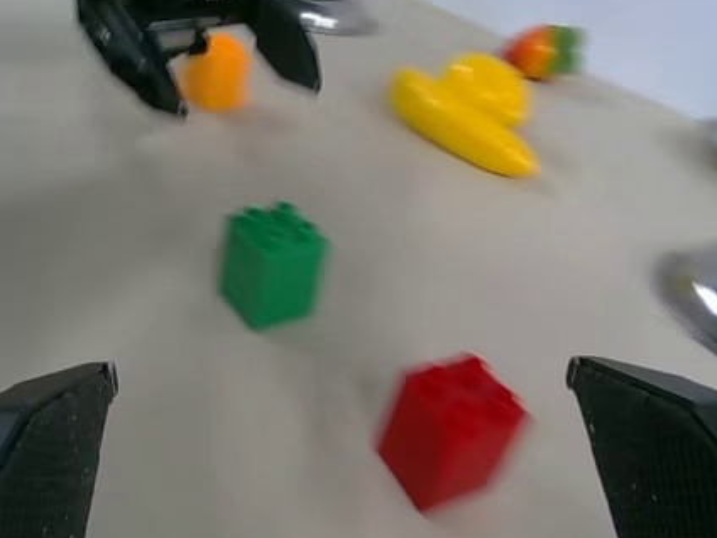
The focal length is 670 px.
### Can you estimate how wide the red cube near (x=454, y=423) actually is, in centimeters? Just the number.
4.7

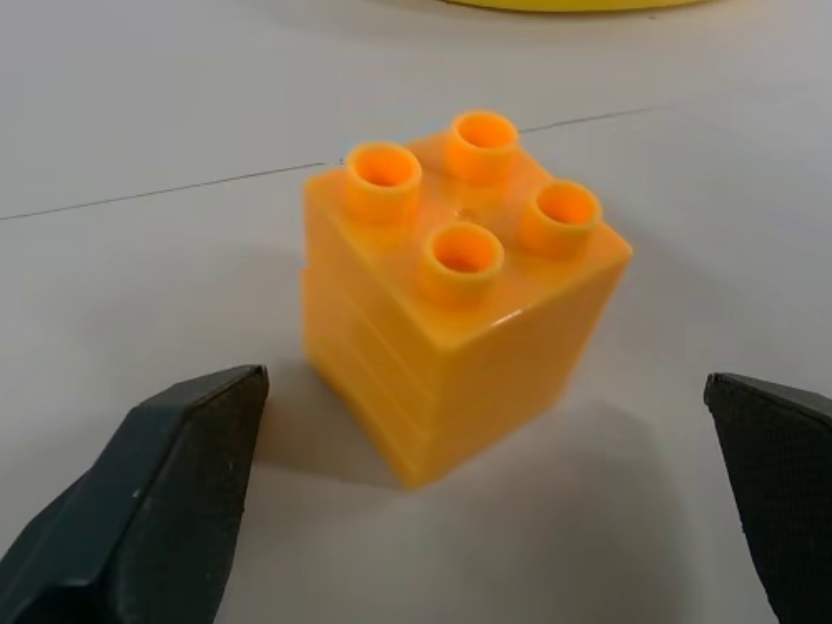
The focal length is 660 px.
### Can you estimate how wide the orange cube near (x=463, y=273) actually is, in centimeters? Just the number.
4.9

